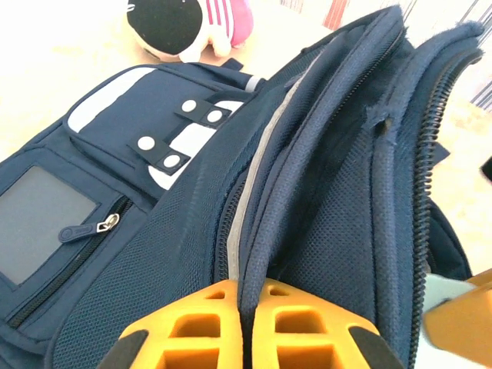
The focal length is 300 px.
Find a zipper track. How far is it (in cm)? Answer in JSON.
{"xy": [124, 204], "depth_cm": 26.4}
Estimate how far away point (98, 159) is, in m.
0.276
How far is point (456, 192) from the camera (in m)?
0.368
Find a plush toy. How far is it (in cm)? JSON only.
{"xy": [173, 28], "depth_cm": 38.2}
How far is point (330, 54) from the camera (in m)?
0.104
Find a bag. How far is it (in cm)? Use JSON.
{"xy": [289, 178], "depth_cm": 7.8}
